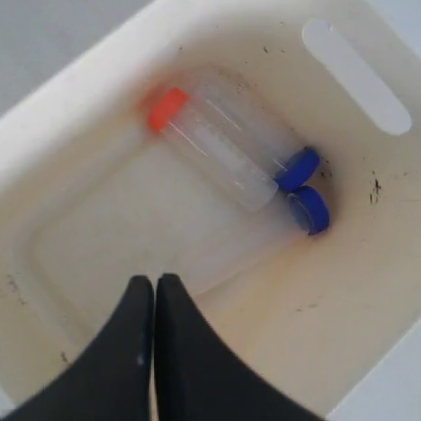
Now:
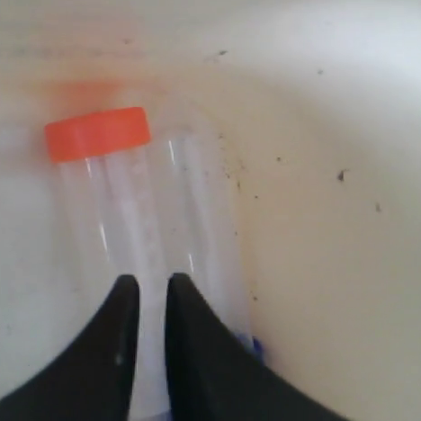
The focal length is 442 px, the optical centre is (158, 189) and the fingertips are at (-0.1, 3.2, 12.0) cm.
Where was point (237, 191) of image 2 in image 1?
[248, 88]
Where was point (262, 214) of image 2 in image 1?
[263, 89]
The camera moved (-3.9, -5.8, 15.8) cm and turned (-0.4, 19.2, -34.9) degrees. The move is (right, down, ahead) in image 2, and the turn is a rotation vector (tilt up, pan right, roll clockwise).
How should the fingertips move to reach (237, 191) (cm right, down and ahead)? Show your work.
Same point in image 1: (248, 88)
Lens distortion: small
Without the rotation = (248, 88) rotated by (0.4, -19.2, 34.9) degrees = (149, 113)
Shift in x = 149 - 237 = -88 px
Pixels from centre = 149 - 158 = -9 px
Depth = (focal length · move right - pixels from centre · move ahead) / shift = (442 · (-3.9) - (-9) · 15.8) / (-88) = (-1723.8 - (-142.2)) / (-88) = -1581.6 / (-88) = 18.0 cm
Right of the camera = (x - centre x) · depth / focal length = (237 - 158) · 18.0 / 442 = 3.2 cm
Down from the camera = (y - centre y) · depth / focal length = (191 - 189) · 18.0 / 442 = 0.1 cm
From the fingertips = (right, down, depth) - fingertips = (3.2, 0.1, 18.0) - (-0.1, 3.2, 12.0) = (3.3, -3.1, 6.0) cm
If I closed now, would that point be between the fingertips? no
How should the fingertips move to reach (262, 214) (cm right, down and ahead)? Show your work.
Same point in image 1: (263, 89)
Lens distortion: small
Without the rotation = (263, 89) rotated by (0.4, -19.2, 34.9) degrees = (159, 122)
Shift in x = 159 - 262 = -103 px
Pixels from centre = 159 - 158 = 1 px
Depth = (focal length · move right - pixels from centre · move ahead) / shift = (442 · (-3.9) - 1 · 15.8) / (-103) = (-1723.8 - 15.8) / (-103) = -1739.6 / (-103) = 16.9 cm
Right of the camera = (x - centre x) · depth / focal length = (262 - 158) · 16.9 / 442 = 4.0 cm
Down from the camera = (y - centre y) · depth / focal length = (214 - 189) · 16.9 / 442 = 1.0 cm
From the fingertips = (right, down, depth) - fingertips = (4.0, 1.0, 16.9) - (-0.1, 3.2, 12.0) = (4.1, -2.2, 4.9) cm
If I closed now, would that point be between the fingertips? no
